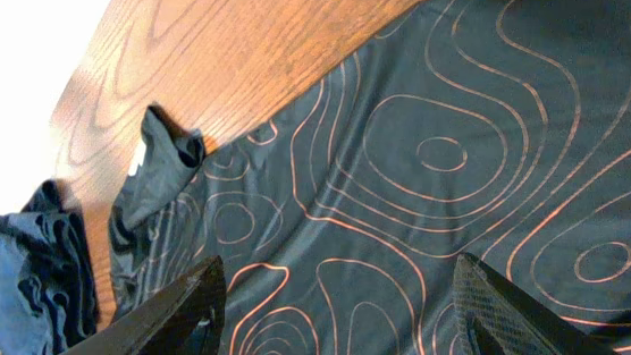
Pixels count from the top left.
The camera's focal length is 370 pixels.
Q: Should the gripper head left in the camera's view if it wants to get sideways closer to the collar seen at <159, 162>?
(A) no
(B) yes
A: (B) yes
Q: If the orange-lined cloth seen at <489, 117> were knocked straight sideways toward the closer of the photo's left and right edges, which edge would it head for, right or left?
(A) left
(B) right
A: (B) right
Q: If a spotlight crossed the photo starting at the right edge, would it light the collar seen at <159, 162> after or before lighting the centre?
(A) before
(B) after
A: (B) after
